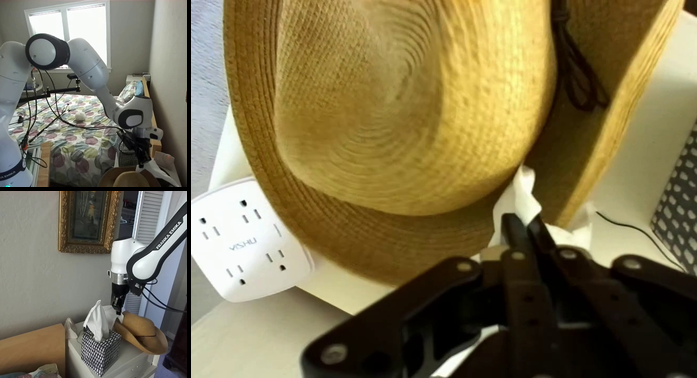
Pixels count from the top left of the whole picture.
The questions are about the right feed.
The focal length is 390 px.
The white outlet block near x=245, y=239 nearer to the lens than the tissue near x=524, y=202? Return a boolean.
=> false
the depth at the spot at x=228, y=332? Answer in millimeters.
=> 352 mm
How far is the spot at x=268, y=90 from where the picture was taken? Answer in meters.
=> 0.296 m
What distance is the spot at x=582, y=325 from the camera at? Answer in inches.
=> 3.9 in
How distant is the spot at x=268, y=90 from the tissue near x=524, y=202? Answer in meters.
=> 0.228 m
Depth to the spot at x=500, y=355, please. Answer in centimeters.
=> 8.5 cm
